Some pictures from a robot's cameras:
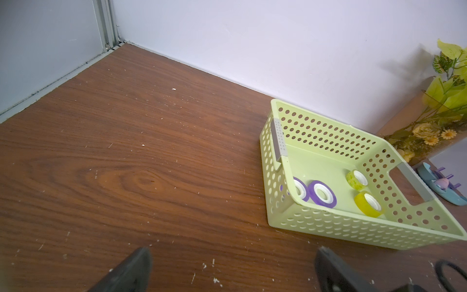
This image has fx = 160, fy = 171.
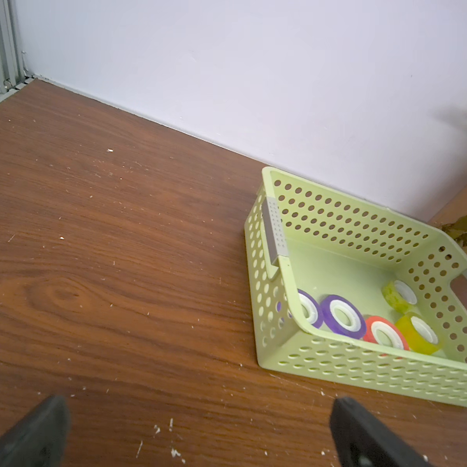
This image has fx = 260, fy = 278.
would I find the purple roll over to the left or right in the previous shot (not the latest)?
Right.

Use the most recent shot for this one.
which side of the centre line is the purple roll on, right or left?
Right.

